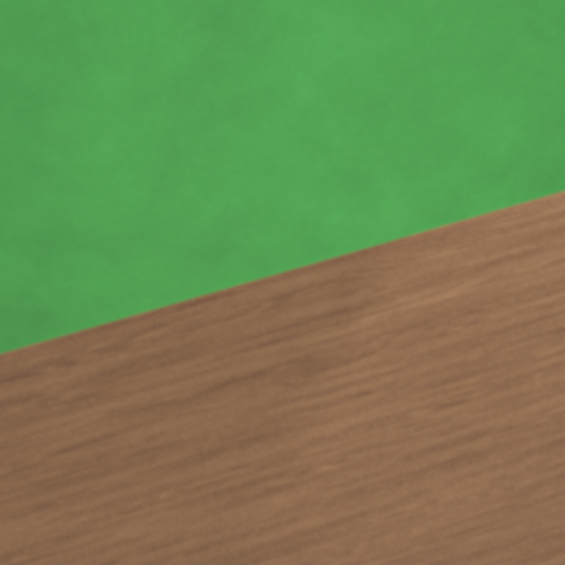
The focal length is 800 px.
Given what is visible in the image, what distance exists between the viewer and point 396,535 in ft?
7.384

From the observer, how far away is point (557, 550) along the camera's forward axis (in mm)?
2557

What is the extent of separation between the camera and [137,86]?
12.67 inches

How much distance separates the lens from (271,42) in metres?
0.315

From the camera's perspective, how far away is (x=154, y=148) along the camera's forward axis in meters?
0.346

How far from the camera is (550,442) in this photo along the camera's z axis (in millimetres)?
2041
